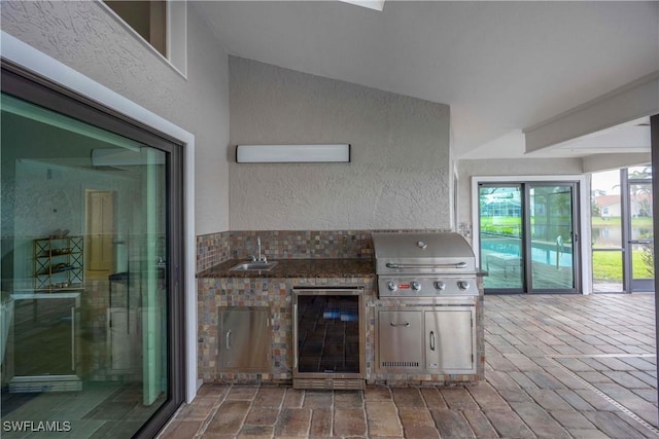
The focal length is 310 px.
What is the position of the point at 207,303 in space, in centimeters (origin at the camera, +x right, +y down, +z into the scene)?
(-100, 69, 257)

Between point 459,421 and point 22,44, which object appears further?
point 459,421

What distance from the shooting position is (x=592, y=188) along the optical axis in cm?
567

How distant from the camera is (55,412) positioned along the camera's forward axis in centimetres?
146

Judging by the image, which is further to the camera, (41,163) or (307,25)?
(307,25)

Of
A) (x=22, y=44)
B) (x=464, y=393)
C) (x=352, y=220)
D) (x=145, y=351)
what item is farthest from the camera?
(x=352, y=220)

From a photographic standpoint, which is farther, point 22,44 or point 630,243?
point 630,243

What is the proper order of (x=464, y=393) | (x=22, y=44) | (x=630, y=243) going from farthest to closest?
1. (x=630, y=243)
2. (x=464, y=393)
3. (x=22, y=44)

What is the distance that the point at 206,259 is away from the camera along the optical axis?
9.02 feet

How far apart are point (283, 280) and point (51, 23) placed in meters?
1.97

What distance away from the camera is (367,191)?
3262 millimetres

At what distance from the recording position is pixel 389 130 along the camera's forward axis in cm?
325

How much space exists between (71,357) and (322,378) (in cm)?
166

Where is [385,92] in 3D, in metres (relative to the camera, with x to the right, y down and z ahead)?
(0.58, -1.32, 3.25)

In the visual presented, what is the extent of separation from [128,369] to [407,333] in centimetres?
196

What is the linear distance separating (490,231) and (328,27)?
4795 millimetres

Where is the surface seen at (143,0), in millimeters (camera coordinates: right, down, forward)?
(-1395, -1646, 2350)

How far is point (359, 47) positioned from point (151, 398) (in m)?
3.06

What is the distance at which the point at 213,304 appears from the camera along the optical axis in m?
2.57

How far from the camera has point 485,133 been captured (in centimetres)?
409

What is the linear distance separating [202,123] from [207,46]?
28.8 inches

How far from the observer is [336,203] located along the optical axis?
10.7 feet

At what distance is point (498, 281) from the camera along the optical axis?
5.77m
